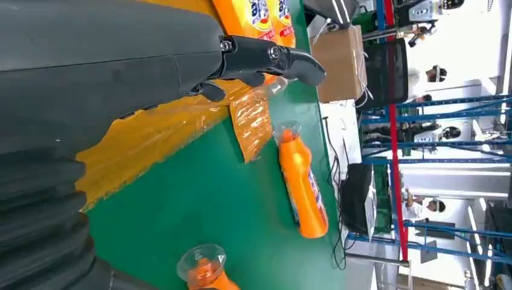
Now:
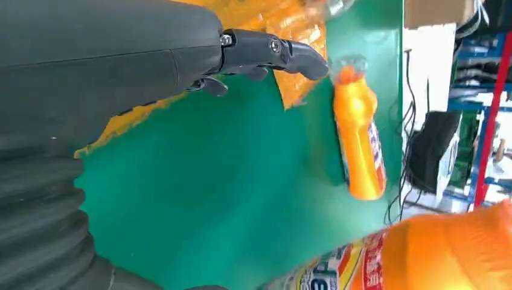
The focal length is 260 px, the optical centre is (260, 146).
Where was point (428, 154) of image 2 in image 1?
[355, 197]
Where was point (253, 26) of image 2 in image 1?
[221, 103]
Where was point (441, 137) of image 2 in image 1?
[362, 181]
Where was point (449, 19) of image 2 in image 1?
[348, 94]
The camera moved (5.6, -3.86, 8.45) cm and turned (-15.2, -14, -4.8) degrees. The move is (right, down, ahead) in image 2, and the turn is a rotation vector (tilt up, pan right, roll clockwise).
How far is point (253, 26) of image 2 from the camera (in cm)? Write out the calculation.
Same point in image 1: (221, 103)
Lens distortion: small
Without the rotation = (221, 103) rotated by (15.2, 14, 4.8) degrees = (292, 26)
Disparity in x = 292 - 253 = 39 px
Pixels from centre = 292 - 260 = 32 px
Depth = (focal length * move right - pixels from centre * move ahead) / disparity = (260 * 5.6 - 32 * 8.45) / 39 = (1456 - 270.4) / 39 = 1185.6 / 39 = 30.4 cm
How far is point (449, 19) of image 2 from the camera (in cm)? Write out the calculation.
Same point in image 1: (348, 94)
Lens distortion: small
Without the rotation = (348, 94) rotated by (15.2, 14, 4.8) degrees = (450, 16)
Disparity in y = 16 - 19 = -3 px, too small to triangulate
Depth by eye ~ 58.7 cm
